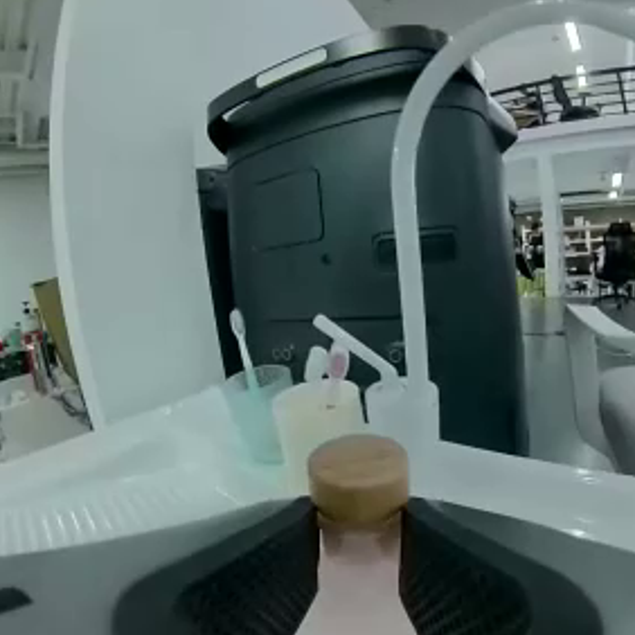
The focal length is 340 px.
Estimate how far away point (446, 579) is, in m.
0.080
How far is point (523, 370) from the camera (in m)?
0.566
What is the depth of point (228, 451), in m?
0.412
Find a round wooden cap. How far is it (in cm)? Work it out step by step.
Pixel: (359, 478)
Edge pixels: (309, 479), (408, 479)
Size in the image = 408 - 309 = 99 px
Real size ~ 3.1 cm
Depth = focal length * real size / size in the image = 340 * 3.1 / 99 = 10.6 cm
